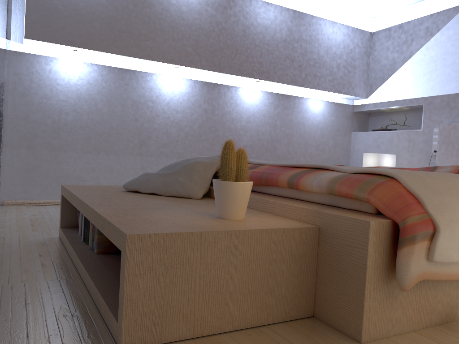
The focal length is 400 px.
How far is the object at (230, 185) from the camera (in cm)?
139.9
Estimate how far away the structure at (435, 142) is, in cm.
419.5
